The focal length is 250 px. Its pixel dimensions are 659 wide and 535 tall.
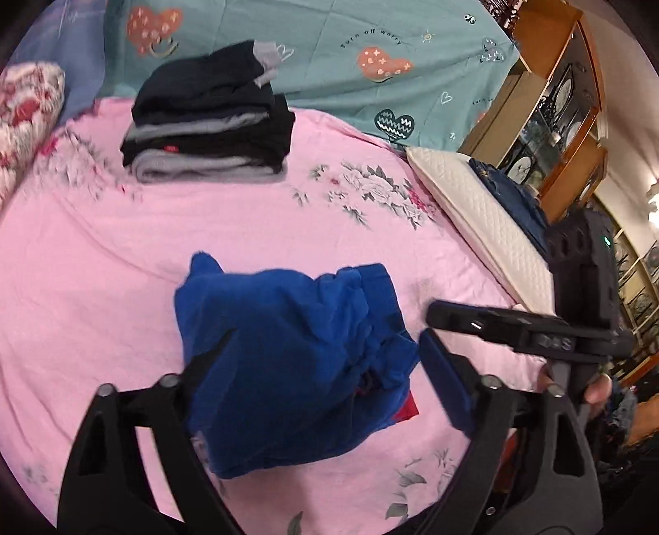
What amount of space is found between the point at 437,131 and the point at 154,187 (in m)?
0.851

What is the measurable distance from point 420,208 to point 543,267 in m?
0.378

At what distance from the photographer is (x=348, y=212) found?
440 mm

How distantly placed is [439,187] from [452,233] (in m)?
0.131

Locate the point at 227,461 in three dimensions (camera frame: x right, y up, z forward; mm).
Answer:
(-67, -132, 118)

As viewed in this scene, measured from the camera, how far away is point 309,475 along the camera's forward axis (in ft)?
0.511

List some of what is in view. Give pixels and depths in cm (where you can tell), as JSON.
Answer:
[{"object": "wooden cabinet", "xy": [544, 103]}, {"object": "white pillow", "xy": [474, 210], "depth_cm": 56.7}, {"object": "teal blanket", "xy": [350, 50], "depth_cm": 45.8}, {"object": "pink floral sheet", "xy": [124, 255], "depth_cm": 22.4}]

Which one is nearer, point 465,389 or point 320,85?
point 465,389

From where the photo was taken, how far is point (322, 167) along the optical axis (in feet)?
1.610

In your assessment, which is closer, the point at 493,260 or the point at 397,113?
the point at 493,260

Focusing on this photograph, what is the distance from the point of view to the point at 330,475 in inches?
6.30

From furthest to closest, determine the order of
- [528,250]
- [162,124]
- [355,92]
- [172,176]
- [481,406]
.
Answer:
[355,92] > [528,250] > [172,176] > [162,124] > [481,406]

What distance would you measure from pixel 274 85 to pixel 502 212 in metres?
0.663

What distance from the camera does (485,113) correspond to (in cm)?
70.9

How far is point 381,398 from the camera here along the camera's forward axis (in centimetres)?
19.0

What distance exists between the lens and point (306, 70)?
1.569 ft

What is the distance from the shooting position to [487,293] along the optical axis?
480 mm

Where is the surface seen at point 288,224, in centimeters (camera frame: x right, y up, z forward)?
(-5.8, 5.3, 36.4)
